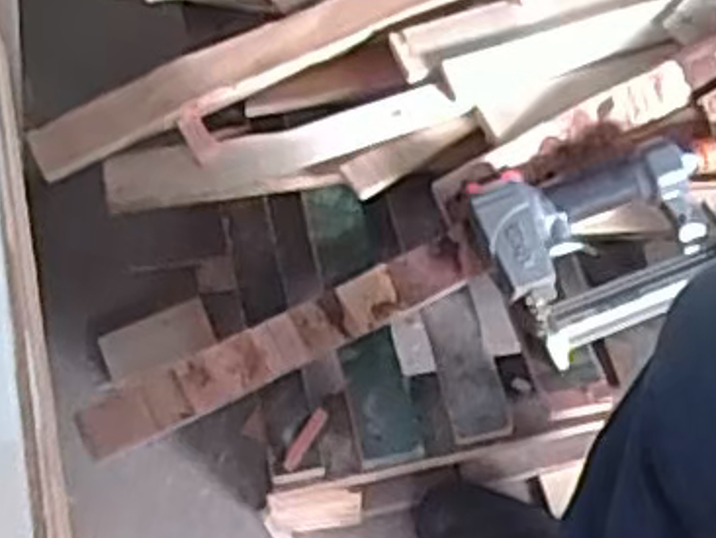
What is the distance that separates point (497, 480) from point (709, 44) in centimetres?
42.6

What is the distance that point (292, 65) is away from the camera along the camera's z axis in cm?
108.8

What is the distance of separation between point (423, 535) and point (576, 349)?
0.686 ft

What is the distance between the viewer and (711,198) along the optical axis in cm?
99.9

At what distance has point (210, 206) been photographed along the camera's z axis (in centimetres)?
106.0

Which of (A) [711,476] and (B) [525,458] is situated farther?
(B) [525,458]

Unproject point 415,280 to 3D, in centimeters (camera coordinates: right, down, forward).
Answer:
(4.9, 1.0, 98.7)

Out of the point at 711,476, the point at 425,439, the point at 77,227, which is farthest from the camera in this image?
the point at 77,227

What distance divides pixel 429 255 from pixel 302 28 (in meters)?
0.258

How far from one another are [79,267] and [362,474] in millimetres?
412

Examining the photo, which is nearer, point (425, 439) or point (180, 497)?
point (425, 439)

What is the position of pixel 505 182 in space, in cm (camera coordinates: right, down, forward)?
(12.3, -7.1, 97.0)

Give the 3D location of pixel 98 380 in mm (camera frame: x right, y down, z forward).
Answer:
(-244, 105, 1105)

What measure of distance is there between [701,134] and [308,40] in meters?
0.367

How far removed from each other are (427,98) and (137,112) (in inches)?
10.32

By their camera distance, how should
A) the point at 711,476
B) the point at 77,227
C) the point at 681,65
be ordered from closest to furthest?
1. the point at 711,476
2. the point at 681,65
3. the point at 77,227

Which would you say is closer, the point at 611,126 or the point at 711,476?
the point at 711,476

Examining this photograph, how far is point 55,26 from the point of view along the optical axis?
4.330ft

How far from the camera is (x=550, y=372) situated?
3.112ft

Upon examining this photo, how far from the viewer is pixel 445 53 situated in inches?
41.76

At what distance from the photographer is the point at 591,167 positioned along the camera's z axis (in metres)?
1.020

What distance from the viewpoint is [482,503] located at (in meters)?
0.994

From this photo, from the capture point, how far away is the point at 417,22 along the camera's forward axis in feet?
3.547
